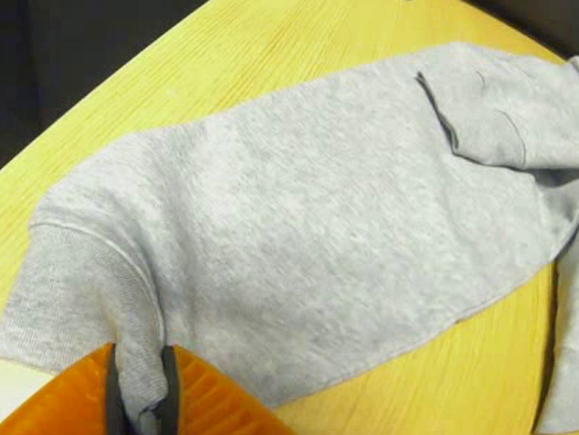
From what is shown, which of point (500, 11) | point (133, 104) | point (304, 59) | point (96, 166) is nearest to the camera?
point (96, 166)

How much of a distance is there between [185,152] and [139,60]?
0.099 meters

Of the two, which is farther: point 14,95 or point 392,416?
point 14,95

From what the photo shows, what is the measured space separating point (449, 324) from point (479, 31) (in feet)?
1.410

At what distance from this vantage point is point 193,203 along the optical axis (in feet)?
0.622

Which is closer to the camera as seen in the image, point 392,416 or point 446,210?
point 392,416

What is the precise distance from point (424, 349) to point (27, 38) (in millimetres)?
656

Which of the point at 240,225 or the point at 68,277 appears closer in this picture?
the point at 68,277

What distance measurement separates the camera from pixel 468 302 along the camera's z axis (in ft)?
0.691

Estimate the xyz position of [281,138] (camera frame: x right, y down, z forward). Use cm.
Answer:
(-0.4, -4.7, 23.3)

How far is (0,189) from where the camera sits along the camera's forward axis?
0.168 m

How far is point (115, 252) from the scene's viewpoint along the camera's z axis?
0.151 m

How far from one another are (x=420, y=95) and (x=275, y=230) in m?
0.171

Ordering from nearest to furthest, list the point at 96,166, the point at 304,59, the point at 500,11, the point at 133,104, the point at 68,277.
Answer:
the point at 68,277 < the point at 96,166 < the point at 133,104 < the point at 304,59 < the point at 500,11

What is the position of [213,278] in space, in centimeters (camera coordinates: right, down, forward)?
(-2.9, 2.8, 17.4)

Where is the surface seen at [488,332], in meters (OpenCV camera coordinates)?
(0.106, 0.067, 0.207)

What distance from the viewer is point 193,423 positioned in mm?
100

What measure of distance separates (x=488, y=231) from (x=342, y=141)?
10.5 centimetres

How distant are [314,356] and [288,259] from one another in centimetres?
4.8

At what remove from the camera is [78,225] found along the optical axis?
0.151 metres

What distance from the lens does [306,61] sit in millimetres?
296

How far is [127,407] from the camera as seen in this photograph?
109mm

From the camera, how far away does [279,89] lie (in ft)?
0.834
